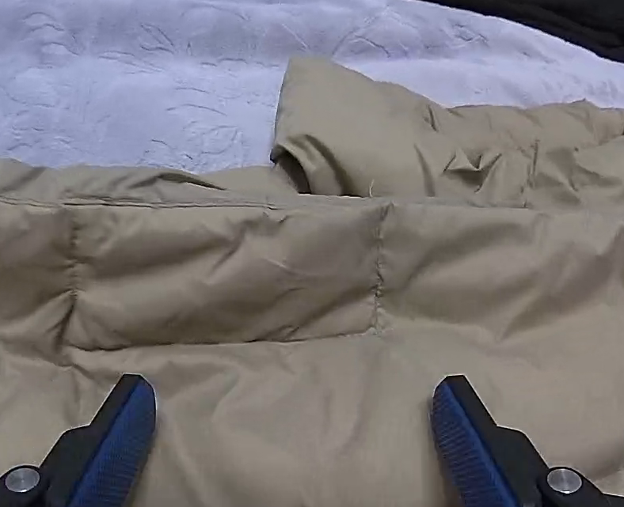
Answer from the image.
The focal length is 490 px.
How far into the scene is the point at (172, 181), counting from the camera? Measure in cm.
14.7cm
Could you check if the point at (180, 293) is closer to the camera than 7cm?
no
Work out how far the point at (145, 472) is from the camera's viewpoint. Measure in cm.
10.7cm
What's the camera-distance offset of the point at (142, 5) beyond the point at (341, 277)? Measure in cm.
14.8cm
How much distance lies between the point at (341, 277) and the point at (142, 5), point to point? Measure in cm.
25.7cm
